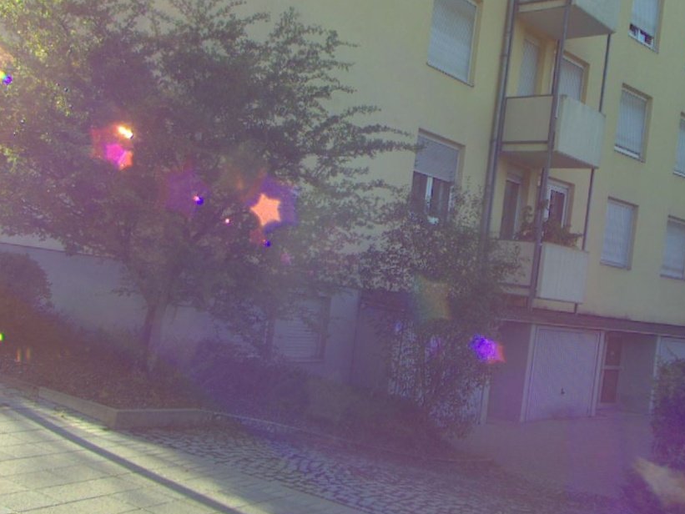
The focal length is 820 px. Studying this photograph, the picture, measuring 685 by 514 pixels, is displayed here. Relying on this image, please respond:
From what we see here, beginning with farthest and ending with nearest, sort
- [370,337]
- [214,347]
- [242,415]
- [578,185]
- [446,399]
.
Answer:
[578,185] > [370,337] > [446,399] > [214,347] > [242,415]

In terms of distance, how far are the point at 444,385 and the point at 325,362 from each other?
2155mm

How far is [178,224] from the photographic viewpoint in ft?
27.7

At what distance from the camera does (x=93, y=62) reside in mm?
7783

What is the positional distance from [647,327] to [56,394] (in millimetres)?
18674

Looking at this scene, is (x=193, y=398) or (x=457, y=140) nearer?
(x=193, y=398)

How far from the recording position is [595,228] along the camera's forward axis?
798 inches

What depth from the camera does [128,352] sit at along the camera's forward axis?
9394mm

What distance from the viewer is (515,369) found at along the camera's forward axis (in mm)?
17266

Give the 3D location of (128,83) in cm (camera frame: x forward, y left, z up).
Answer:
(763, 196, 152)

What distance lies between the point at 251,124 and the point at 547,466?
23.0 feet

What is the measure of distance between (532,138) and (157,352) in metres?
10.3

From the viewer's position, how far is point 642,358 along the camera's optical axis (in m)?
21.5

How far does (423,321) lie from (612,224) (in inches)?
473

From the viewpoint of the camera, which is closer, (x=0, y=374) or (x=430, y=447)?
(x=0, y=374)

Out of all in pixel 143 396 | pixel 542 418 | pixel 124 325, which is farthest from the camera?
pixel 542 418

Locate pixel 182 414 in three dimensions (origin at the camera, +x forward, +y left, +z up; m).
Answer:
(7.18, 1.41, -1.33)

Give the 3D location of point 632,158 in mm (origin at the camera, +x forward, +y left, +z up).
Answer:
(21283, -7449, 2420)

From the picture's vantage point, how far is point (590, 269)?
20.2 meters

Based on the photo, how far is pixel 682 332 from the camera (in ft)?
75.8

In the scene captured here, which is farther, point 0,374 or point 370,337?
point 370,337

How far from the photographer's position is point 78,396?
7.27 meters

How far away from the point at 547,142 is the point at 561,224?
3.86 meters
